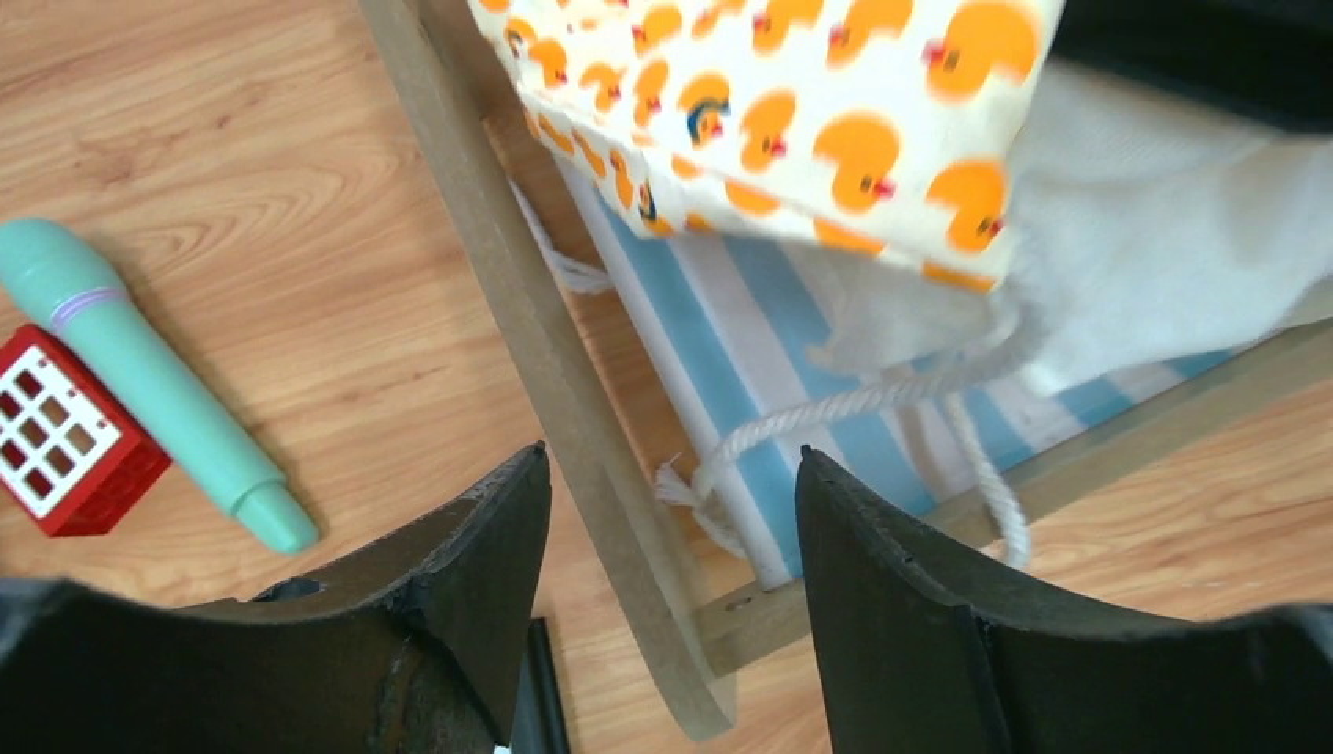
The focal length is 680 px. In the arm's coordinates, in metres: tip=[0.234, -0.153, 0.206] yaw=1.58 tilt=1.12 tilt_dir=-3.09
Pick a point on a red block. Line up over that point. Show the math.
Red block: at (85, 462)
Spot straight below the gripper: (703, 507)
Offset right in the picture ≈ -0.305 m
Offset up in the picture ≈ 0.018 m
Picture right, in the arm's axes = (cos(yaw), sin(yaw)) = (cos(1.58), sin(1.58)) = (-0.009, 1.000)
Picture up, in the arm's axes = (-sin(yaw), cos(yaw)) = (-1.000, -0.009)
Move = offset right × picture right + offset up × picture up = -0.305 × (-0.009, 1.000) + 0.018 × (-1.000, -0.009) = (-0.015, -0.305) m
Target = tip + move = (0.234, -0.153) + (-0.015, -0.305) = (0.219, -0.458) m
Length of the move = √((-0.015)² + (-0.305)²) = 0.305 m
Lined up before moving (within 0.02 m)? 0.305 ≥ 0.02, so no
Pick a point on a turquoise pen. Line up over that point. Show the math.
Turquoise pen: at (62, 283)
Spot straight below the gripper: (703, 507)
Offset right in the picture ≈ -0.329 m
Offset up in the picture ≈ 0.108 m
Picture right, in the arm's axes = (cos(yaw), sin(yaw)) = (cos(1.58), sin(1.58)) = (-0.009, 1.000)
Picture up, in the arm's axes = (-sin(yaw), cos(yaw)) = (-1.000, -0.009)
Move = offset right × picture right + offset up × picture up = -0.329 × (-0.009, 1.000) + 0.108 × (-1.000, -0.009) = (-0.105, -0.330) m
Target = tip + move = (0.234, -0.153) + (-0.105, -0.330) = (0.129, -0.483) m
Length of the move = √((-0.105)² + (-0.330)²) = 0.346 m
Lined up before moving (within 0.02 m)? 0.346 ≥ 0.02, so no
